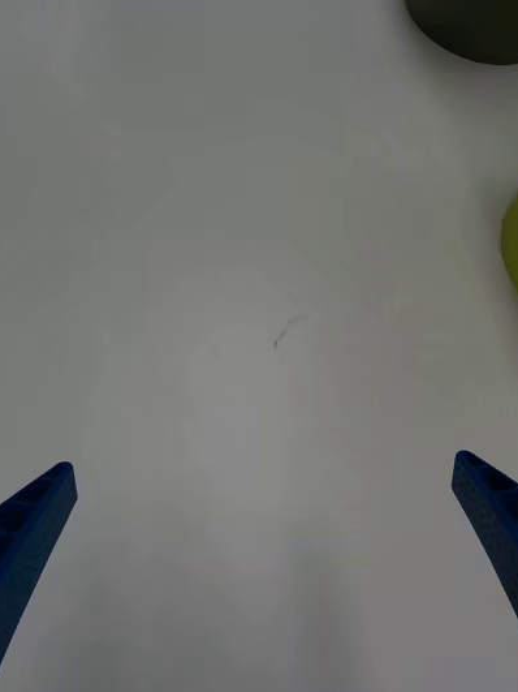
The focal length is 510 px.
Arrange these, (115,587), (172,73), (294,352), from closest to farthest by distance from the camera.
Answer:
(115,587) → (294,352) → (172,73)

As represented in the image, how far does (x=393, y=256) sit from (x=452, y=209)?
73 millimetres

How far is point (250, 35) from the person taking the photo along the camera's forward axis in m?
0.449

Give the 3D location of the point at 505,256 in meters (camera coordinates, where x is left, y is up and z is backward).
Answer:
(-0.195, 0.071, -0.400)

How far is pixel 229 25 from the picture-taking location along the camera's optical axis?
1.478 feet

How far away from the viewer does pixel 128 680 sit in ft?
0.911

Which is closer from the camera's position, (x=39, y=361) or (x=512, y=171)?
(x=39, y=361)

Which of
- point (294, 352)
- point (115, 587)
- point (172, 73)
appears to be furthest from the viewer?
point (172, 73)

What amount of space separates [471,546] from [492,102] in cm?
38.7

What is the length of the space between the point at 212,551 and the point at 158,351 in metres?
0.130

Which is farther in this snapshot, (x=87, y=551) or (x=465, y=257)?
(x=465, y=257)

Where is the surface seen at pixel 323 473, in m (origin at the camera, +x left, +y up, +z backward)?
(-0.041, -0.081, -0.328)

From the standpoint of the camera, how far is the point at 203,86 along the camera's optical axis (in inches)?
16.69

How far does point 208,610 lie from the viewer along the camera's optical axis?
29.4 centimetres

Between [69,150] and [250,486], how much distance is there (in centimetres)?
28.6

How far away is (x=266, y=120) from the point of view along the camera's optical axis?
0.421 meters

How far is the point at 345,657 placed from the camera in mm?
294

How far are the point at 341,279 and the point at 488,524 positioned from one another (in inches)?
10.20

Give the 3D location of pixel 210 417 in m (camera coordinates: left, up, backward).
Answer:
(0.031, -0.046, -0.333)

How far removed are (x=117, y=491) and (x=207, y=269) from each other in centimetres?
16.2

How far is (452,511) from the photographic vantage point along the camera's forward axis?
1.087 feet

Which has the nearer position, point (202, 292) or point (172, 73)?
point (202, 292)

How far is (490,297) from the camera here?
0.391m
